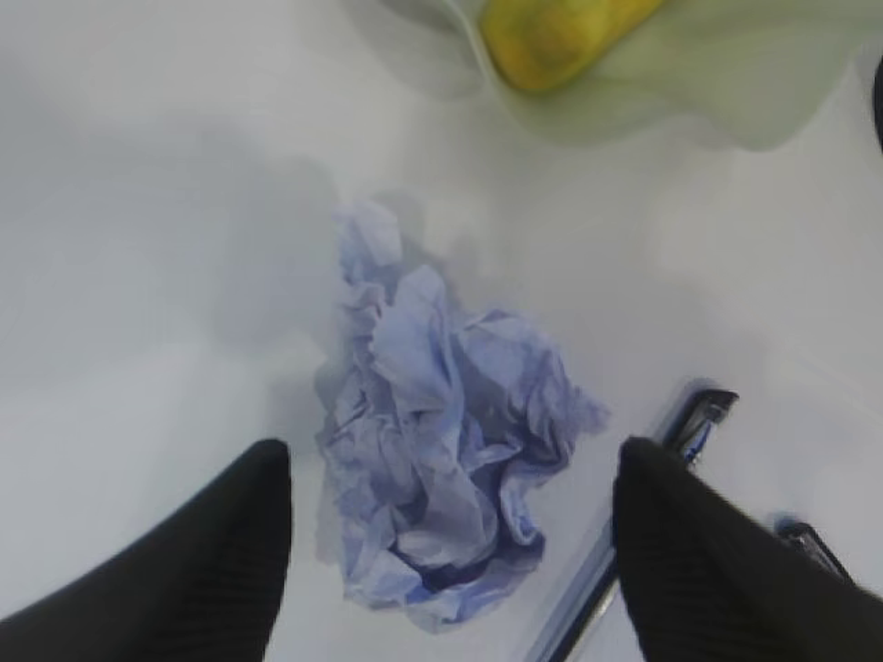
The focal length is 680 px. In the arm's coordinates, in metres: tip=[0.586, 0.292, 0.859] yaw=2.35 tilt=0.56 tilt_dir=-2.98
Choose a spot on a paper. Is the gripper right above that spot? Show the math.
Paper: at (449, 470)
Where the gripper would land: (359, 439)
Error right in the image ≈ 0.011 m
Error up in the image ≈ -0.002 m
Image right, in the arm's axes = (cos(yaw), sin(yaw)) = (cos(2.35), sin(2.35)) = (-0.703, 0.711)
Image up, in the arm's axes = (-sin(yaw), cos(yaw)) = (-0.711, -0.703)
Move = error right × image right + error up × image up = 0.011 × (-0.703, 0.711) + (-0.002) × (-0.711, -0.703) = (-0.006, 0.009) m
Target = tip + move = (0.586, 0.292) + (-0.006, 0.009) = (0.580, 0.301) m
Length of the move = √((-0.006)² + 0.009²) = 0.011 m
Lined up (within 0.02 m)? 0.011 < 0.02, so yes
